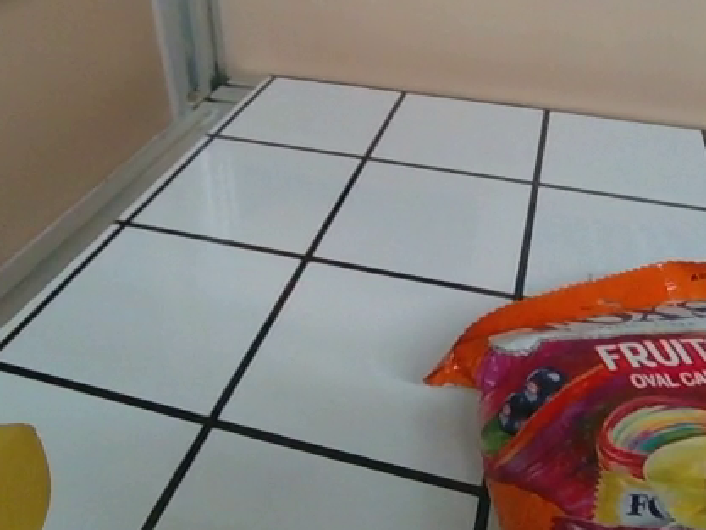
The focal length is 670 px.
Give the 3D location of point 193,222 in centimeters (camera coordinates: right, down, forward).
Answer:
(-8.2, -2.2, 34.8)

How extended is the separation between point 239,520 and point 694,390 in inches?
5.66

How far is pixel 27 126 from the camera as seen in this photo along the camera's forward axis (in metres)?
0.382

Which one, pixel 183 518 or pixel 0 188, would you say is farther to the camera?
pixel 0 188

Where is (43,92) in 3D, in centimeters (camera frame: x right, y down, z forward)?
(-18.3, -10.2, 39.1)

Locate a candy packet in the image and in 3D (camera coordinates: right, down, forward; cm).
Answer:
[640,451], at (7.7, 4.9, 17.9)

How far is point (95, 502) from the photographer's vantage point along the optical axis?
8.77 inches

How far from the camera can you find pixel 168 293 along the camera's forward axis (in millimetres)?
304

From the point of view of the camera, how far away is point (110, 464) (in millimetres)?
234

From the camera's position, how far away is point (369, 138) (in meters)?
0.420

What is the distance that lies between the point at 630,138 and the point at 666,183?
0.055 metres

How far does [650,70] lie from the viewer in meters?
0.439

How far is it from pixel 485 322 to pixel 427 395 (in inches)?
1.50

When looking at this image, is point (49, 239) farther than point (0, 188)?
No

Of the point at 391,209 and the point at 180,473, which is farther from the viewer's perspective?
the point at 391,209

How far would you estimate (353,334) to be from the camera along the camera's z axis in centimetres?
28.2

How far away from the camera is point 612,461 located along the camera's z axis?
179mm

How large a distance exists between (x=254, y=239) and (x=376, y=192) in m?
0.076
